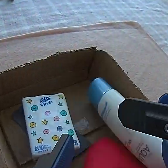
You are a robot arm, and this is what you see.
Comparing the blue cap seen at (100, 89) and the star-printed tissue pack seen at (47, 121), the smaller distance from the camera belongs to the star-printed tissue pack.
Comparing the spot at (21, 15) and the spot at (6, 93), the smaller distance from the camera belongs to the spot at (6, 93).
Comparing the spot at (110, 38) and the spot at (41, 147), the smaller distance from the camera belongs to the spot at (41, 147).
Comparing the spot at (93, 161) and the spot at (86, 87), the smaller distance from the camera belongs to the spot at (93, 161).
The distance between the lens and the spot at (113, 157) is 17.9 centimeters.
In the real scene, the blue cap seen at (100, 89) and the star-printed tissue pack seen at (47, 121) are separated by 8.3 centimeters, point to point.
